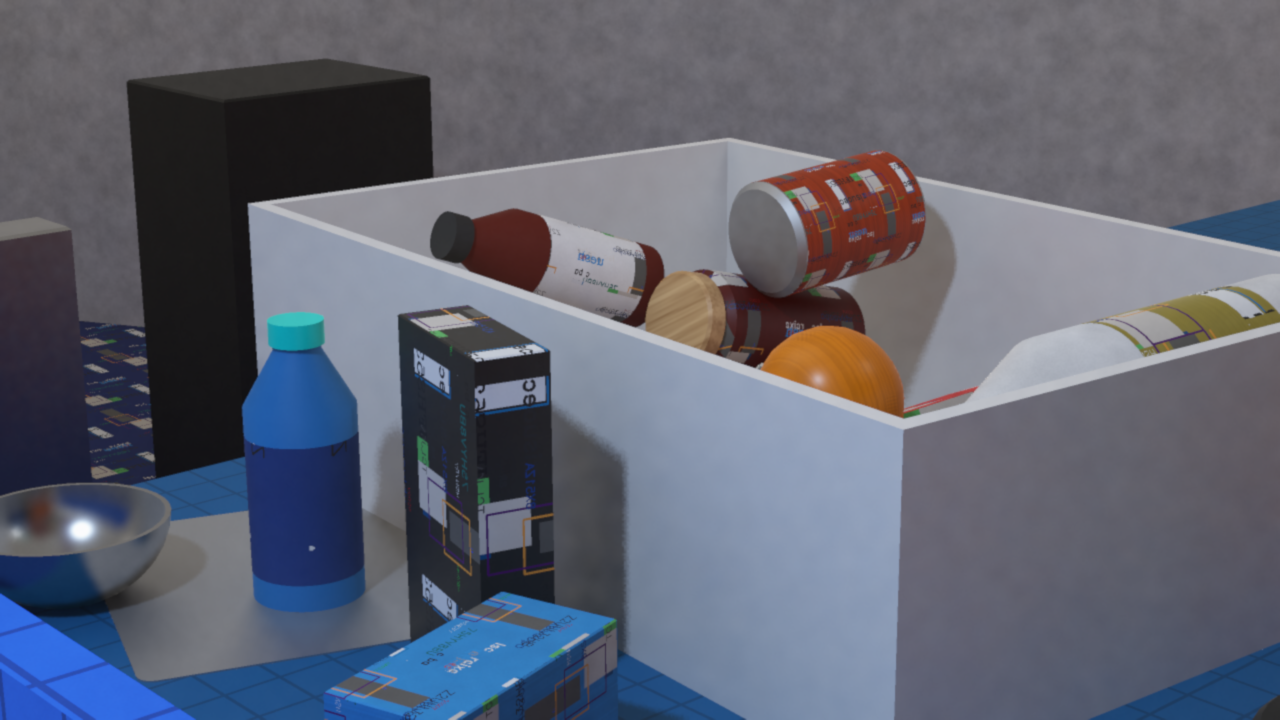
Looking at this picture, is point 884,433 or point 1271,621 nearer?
point 884,433

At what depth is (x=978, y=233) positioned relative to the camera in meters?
1.333

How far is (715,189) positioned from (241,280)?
71.25 inches

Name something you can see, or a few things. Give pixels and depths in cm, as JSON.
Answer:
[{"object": "can", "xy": [826, 222], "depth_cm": 124.9}]

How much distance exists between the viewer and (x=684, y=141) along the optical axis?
441.6cm

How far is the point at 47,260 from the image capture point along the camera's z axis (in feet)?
8.426

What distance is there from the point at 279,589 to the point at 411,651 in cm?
24.0

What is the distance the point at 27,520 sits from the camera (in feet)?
3.790

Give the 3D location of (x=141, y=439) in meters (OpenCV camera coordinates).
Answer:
(-1.017, 0.162, 4.156)

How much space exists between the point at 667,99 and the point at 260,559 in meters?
3.385

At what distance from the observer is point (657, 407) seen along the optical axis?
3.231 ft

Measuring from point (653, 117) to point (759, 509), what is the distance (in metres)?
3.542

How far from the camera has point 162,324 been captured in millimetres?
3404

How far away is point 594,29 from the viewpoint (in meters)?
4.418

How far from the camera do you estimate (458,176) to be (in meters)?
1.395

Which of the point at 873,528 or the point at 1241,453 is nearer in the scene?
the point at 873,528

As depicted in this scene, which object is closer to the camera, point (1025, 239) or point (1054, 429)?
point (1054, 429)

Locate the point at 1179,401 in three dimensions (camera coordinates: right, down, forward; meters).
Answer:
(0.254, 0.020, 0.957)
